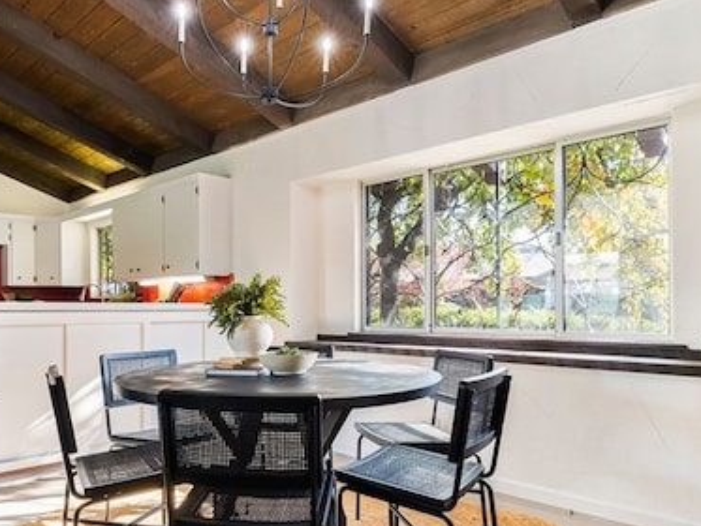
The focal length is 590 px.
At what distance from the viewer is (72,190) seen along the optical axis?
731 cm

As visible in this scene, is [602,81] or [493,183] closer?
[602,81]

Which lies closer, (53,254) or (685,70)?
(685,70)

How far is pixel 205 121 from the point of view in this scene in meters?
5.12

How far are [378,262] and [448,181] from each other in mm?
818

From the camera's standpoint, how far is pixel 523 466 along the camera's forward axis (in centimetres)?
328

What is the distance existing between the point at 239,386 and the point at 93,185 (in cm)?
544

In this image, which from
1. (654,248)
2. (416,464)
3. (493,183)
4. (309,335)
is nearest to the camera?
(416,464)

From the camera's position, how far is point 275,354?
226 cm

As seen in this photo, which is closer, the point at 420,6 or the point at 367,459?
the point at 367,459

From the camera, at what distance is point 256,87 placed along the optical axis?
429 centimetres

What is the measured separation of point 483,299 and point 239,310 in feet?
6.67

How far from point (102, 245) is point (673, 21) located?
636 cm

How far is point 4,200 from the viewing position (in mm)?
7054

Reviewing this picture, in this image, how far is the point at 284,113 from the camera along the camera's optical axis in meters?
4.51

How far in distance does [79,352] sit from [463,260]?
263 cm

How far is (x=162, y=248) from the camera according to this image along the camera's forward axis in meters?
5.27

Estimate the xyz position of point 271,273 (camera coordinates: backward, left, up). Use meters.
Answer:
(-4.72, 0.65, -0.09)

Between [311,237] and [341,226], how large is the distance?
0.26 meters

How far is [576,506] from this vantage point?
3.04m

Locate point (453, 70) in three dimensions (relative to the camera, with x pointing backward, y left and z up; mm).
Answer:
(-3595, -591, 1116)

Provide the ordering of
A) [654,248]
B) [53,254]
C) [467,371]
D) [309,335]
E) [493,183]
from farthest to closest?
1. [53,254]
2. [309,335]
3. [493,183]
4. [654,248]
5. [467,371]

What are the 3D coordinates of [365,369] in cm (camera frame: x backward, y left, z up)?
(-249, -6, -46)
